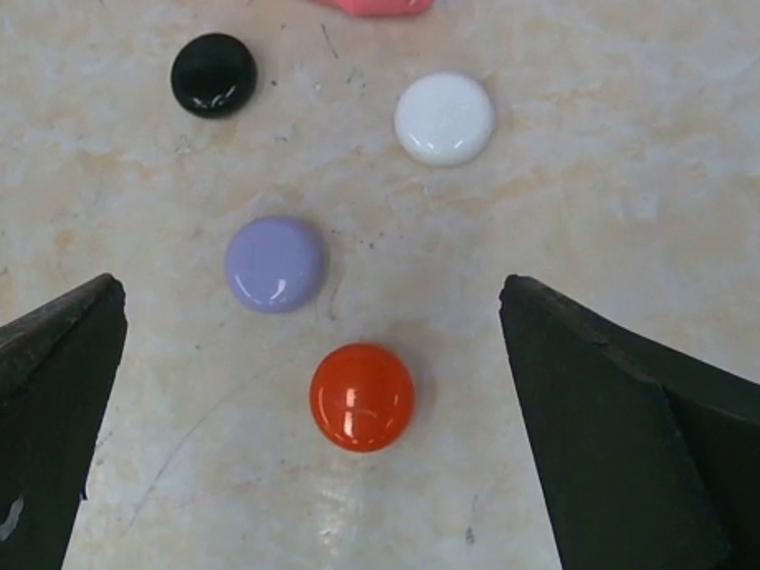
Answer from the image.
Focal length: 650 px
Q: How wide is the orange disc located at x=361, y=395 where the fingers would close on it (meters)? Just the number.
A: 0.047
Q: Tell me: the black disc located at x=213, y=70 or the orange disc located at x=361, y=395, which is nearer the camera?
A: orange disc
Q: How far should the jaws open to grab the purple disc located at x=273, y=263 (meters)? Just the number.
A: 0.050
Q: What's the minimum gripper opening that fits around the black disc located at x=213, y=70 (meters)? Just the number.
A: 0.047
